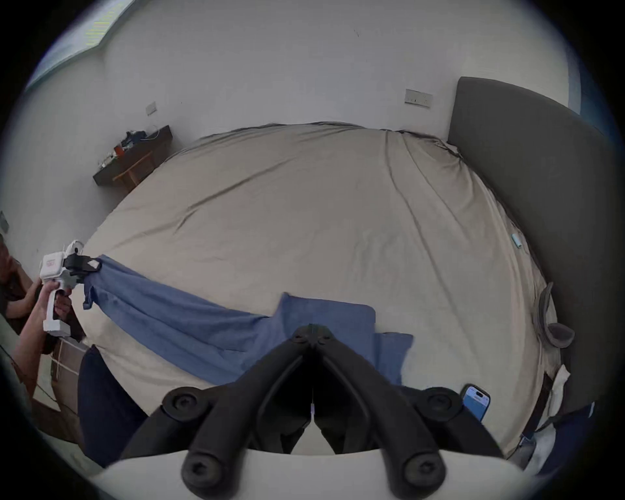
Who's farther from the camera here, point (232,127) or point (416,208)? Answer in a sentence. In terms of distance to the camera, between point (232,127) and point (416,208) the larger belongs to point (232,127).
how far between point (232,127) and point (442,118)
Tell me briefly. The Euclidean distance from point (232,127) to point (442,118) measures 151 centimeters.
How far from point (434,241) is point (202,292)? Answer in a sentence. The vector from point (202,292) to point (434,241) has a length of 52 centimeters.
From where this photo was taken, how far away is point (434,241)? Tell me briefly. Point (434,241) has a depth from the camera of 38 centimeters.
Report the depth value at point (442,118). Answer in a sentence. Seen from the camera, point (442,118) lies at a depth of 81 centimeters.
Estimate the camera's range to point (227,130). Answer in a sentence. From where the picture was taken, point (227,130) is about 116 centimeters away.
